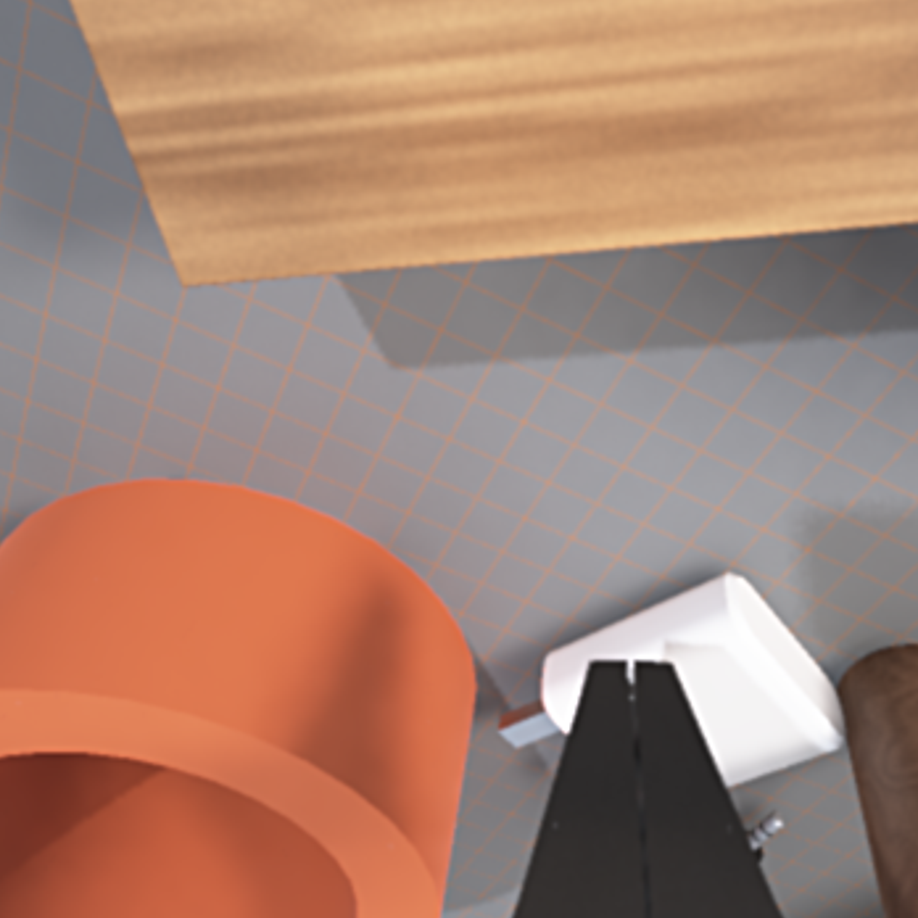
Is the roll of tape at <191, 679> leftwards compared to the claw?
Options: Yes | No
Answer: Yes
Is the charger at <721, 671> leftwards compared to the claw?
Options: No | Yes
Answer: No
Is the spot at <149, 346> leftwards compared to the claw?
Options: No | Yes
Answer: Yes
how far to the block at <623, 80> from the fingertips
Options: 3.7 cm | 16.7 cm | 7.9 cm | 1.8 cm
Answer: 7.9 cm
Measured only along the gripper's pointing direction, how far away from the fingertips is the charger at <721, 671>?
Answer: 2.6 cm.
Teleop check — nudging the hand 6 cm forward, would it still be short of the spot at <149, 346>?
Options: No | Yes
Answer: No
